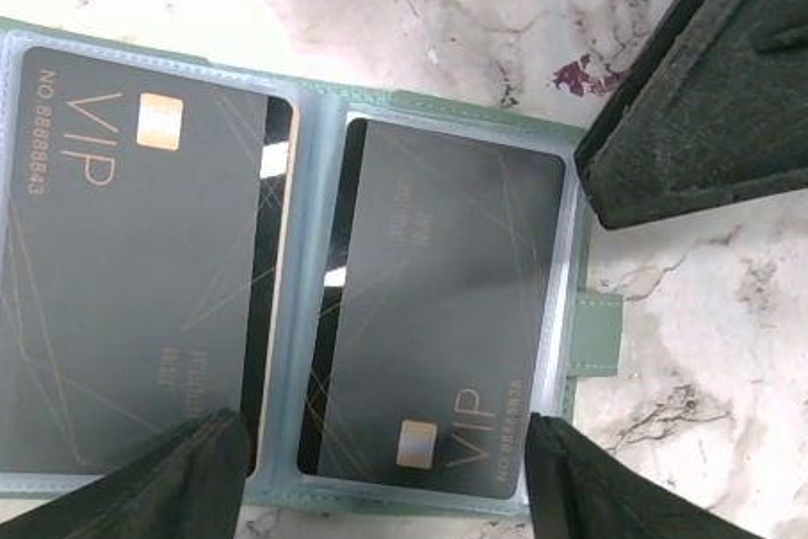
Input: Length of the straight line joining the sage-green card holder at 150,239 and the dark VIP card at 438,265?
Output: The distance is about 2.6 inches.
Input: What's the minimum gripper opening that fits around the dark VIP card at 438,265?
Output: I'd put it at 2.1 inches.
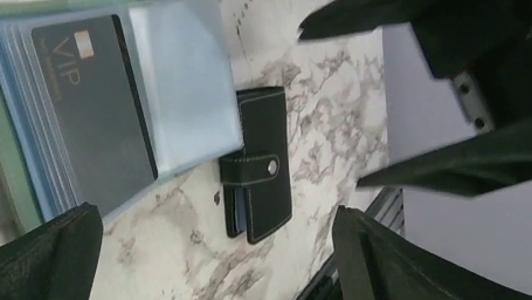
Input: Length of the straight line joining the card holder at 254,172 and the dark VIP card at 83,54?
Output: The distance is about 5.9 inches.
